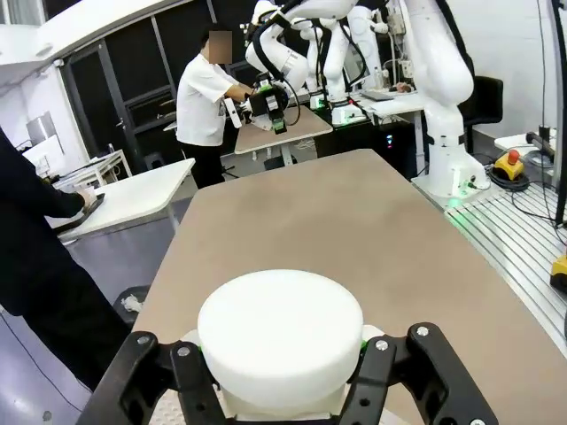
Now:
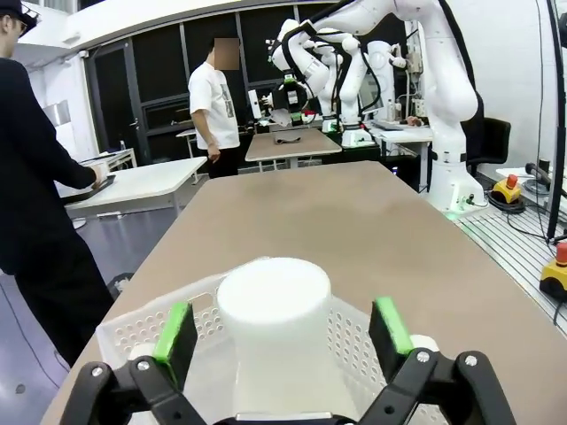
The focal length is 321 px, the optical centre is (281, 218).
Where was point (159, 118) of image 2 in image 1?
[143, 113]
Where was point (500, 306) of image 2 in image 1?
[510, 340]
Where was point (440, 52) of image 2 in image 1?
[427, 30]
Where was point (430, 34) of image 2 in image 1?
[414, 9]
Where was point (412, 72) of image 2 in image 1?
[395, 33]
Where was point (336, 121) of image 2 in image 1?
[323, 96]
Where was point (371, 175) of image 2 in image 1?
[366, 168]
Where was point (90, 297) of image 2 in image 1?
[99, 323]
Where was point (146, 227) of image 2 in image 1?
[147, 227]
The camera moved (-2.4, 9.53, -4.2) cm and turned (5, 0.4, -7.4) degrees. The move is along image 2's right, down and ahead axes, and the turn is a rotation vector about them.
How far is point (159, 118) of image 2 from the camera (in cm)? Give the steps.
Same point in image 1: (143, 113)
Lens distortion: too large to triangulate
Estimated depth ≈ 433.0 cm
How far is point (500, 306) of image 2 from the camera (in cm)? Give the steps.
Same point in image 1: (510, 340)
Lens distortion: too large to triangulate
Estimated depth ≈ 32.3 cm
